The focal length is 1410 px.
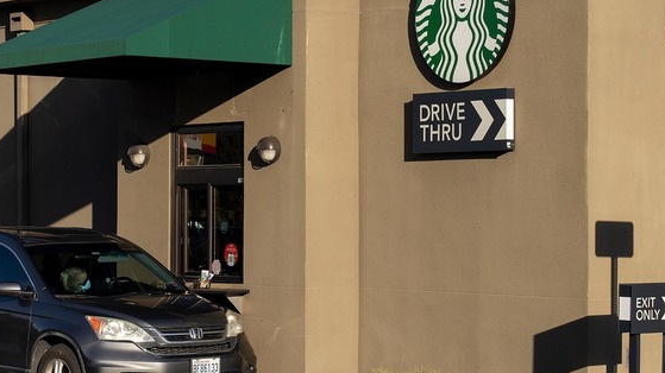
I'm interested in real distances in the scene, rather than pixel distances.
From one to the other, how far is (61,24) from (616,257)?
6931mm

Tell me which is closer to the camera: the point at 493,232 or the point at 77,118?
the point at 493,232

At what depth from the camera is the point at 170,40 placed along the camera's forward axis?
13.9 m

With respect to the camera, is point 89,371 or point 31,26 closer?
point 89,371

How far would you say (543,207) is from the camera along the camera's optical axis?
1342 cm

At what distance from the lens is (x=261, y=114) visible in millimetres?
15001

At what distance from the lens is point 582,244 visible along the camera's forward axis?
42.9 ft

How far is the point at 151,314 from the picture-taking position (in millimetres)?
12718

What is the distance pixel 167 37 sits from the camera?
1388 centimetres

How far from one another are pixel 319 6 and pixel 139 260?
3235mm

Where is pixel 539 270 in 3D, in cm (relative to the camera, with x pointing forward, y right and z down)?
(1341, 197, 80)

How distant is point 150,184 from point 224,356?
12.8ft

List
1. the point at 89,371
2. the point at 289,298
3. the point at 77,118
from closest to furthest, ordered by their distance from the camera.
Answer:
the point at 89,371 < the point at 289,298 < the point at 77,118

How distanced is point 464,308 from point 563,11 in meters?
3.08

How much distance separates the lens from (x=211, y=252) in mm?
15680

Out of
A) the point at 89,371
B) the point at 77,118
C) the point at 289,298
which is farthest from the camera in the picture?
the point at 77,118

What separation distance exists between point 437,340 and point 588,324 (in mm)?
1810

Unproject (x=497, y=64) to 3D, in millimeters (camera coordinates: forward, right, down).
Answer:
(13823, 1623, -1197)

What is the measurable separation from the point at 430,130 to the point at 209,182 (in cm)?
277

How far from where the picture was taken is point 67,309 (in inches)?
504

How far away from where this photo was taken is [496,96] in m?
13.7

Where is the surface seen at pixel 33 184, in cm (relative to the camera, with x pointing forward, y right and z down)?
(1970, -417, -3)

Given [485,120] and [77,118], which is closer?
[485,120]
